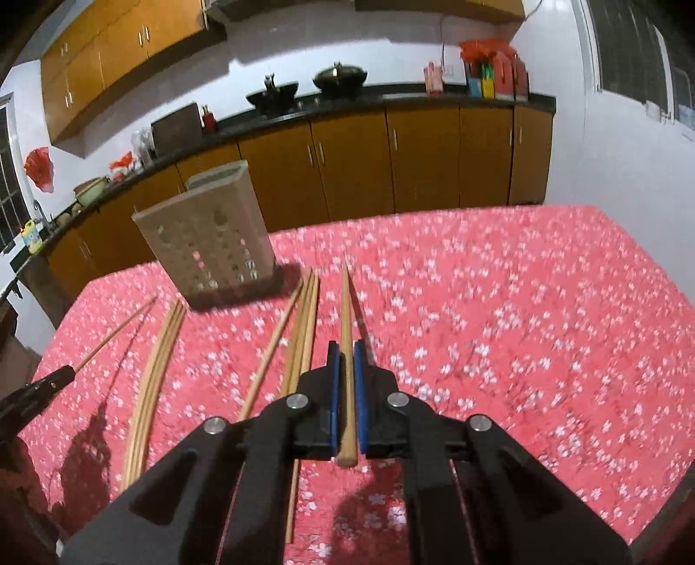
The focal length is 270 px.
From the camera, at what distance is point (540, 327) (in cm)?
20.8

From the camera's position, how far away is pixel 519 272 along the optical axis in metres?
0.273

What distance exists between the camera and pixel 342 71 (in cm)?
112.7

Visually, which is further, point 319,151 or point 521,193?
point 521,193

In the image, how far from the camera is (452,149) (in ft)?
4.175

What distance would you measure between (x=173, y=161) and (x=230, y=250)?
1.352 metres

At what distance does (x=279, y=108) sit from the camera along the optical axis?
124.4cm

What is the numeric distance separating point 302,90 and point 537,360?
6.291ft

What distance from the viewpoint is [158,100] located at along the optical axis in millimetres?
1255

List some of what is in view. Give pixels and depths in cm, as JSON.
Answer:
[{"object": "beige holder", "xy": [208, 244], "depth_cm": 25.0}]

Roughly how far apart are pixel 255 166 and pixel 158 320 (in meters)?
1.161

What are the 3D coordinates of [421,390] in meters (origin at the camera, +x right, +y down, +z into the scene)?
(0.059, 0.083, 0.190)

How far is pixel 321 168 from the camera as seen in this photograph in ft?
4.239

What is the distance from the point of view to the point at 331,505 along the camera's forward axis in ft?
0.432

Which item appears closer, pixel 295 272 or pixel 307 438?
pixel 307 438

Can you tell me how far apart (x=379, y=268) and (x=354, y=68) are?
143.3cm

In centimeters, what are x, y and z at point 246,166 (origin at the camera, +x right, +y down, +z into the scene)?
(-10.1, -11.7, 23.6)

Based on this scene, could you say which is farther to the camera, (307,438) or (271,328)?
(271,328)
